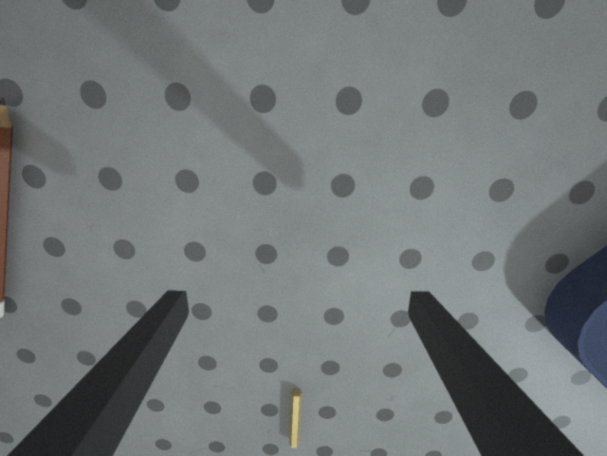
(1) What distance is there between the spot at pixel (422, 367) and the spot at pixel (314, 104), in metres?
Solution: Around 0.147 m.
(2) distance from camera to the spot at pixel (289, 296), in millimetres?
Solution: Around 158 mm.
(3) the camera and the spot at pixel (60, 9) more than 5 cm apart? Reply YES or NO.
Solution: YES.
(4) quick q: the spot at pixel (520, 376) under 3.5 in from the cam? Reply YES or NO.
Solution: NO.
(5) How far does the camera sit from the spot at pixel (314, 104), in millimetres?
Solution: Around 125 mm.
